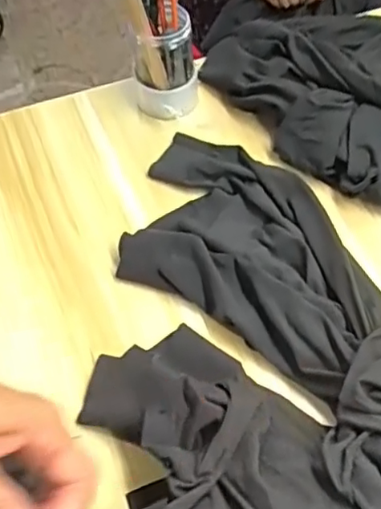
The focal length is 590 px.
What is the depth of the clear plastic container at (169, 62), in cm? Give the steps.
Opposite edges: (180, 6), (192, 112)
True size ~ 13.2 cm
Apparent size = sqrt((192 - 180)**2 + (112 - 6)**2) = 107 px
Depth = focal length * true size / apparent size = 590 * 13.2 / 107 = 72.8 cm
